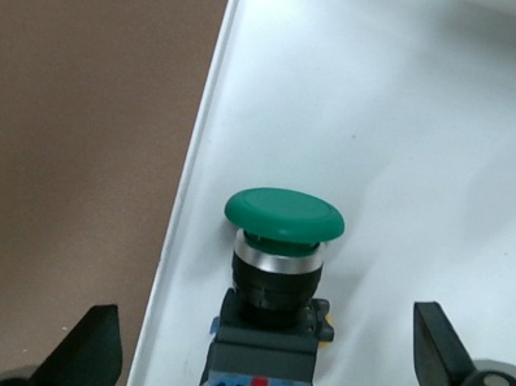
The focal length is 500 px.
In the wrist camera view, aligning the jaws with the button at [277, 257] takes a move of 0.4 centimetres to the right and 2.3 centimetres up.
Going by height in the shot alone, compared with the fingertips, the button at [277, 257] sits higher.
